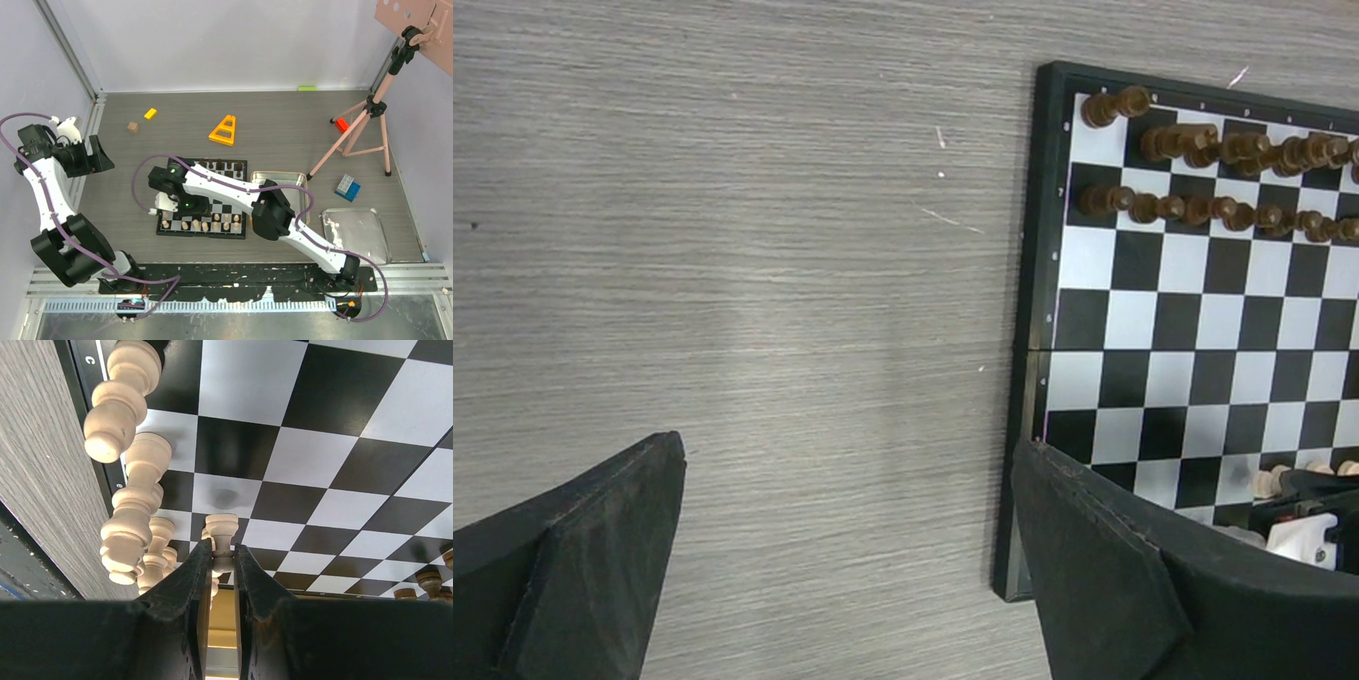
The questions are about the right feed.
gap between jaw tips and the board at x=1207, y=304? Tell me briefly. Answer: Measured at the fingertips, my distance to the board at x=1207, y=304 is 30.8 centimetres.
